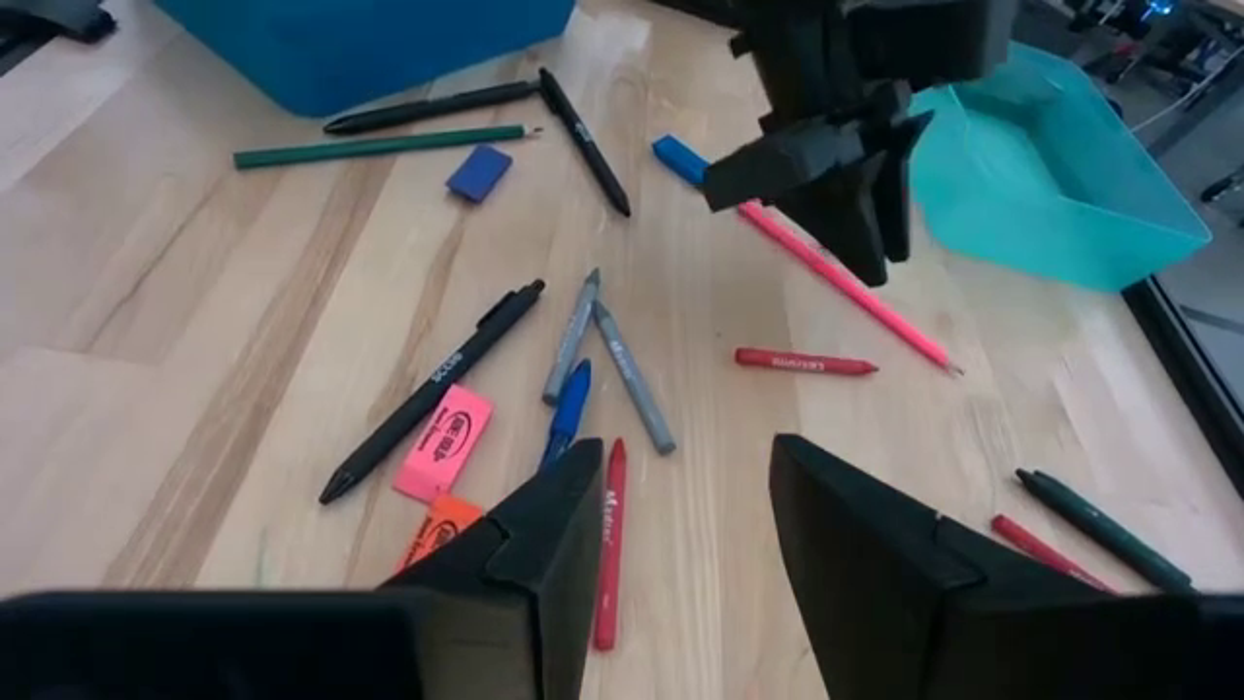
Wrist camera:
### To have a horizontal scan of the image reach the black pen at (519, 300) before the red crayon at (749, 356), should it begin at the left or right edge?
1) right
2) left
2

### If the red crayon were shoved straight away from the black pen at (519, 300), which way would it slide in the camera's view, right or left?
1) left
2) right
2

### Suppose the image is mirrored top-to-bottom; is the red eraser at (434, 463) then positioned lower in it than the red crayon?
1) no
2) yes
1

